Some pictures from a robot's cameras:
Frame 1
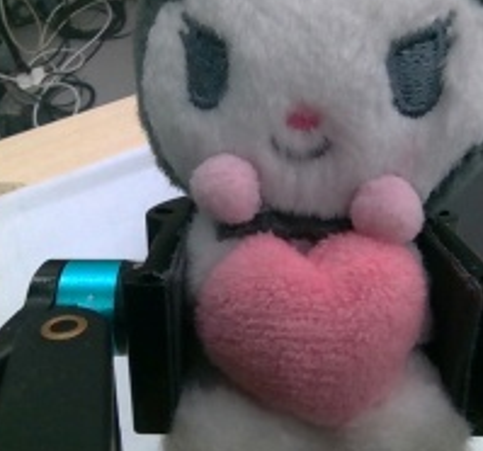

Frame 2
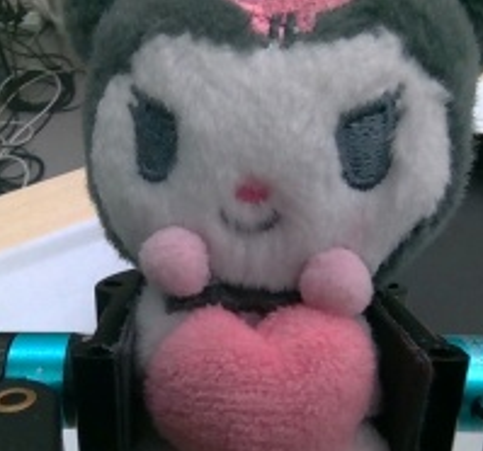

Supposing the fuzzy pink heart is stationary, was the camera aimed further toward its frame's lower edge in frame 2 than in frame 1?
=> No.
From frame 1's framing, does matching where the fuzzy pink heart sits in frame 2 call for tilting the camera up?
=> Yes.
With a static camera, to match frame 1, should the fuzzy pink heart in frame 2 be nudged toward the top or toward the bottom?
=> Toward the top.
